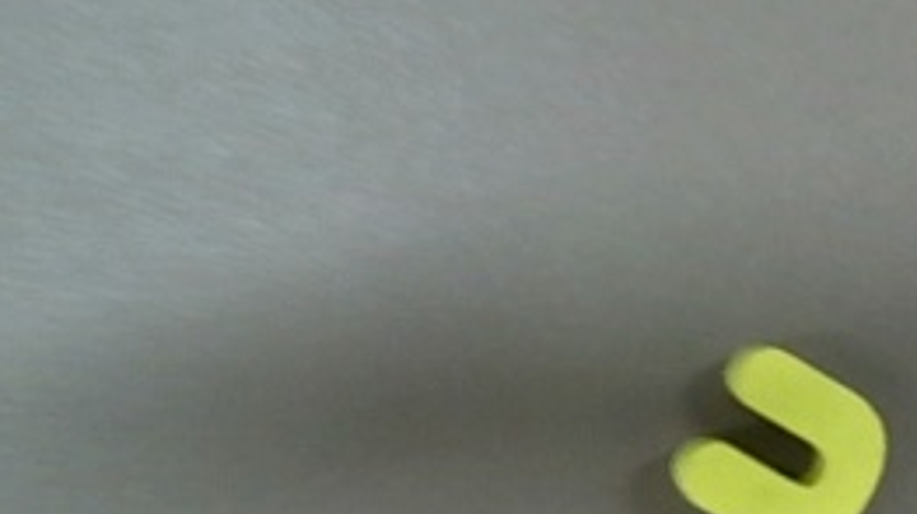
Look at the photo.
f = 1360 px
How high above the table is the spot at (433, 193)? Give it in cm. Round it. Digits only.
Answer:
0
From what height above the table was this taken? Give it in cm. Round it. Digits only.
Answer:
18
